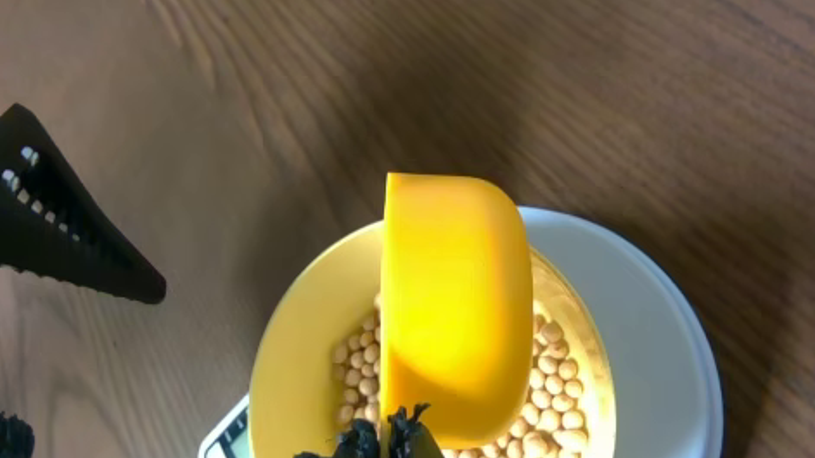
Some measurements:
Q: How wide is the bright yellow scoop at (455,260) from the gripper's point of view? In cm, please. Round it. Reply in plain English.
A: The physical width of the bright yellow scoop at (455,260) comes out to 3 cm.
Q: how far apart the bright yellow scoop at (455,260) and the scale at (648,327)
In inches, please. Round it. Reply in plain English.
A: In the real scene, the bright yellow scoop at (455,260) and the scale at (648,327) are separated by 4 in, point to point.
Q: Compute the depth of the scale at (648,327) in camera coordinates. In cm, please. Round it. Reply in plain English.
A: Seen from the camera, the scale at (648,327) lies at a depth of 18 cm.
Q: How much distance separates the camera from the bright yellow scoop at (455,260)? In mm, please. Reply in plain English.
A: The range from the camera to the bright yellow scoop at (455,260) is 116 mm.
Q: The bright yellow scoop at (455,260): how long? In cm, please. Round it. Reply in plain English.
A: Tip to tip, the bright yellow scoop at (455,260) measures about 6 cm.
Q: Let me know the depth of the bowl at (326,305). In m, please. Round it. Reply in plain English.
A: Along the camera's viewing axis, the bowl at (326,305) is 0.20 m out.
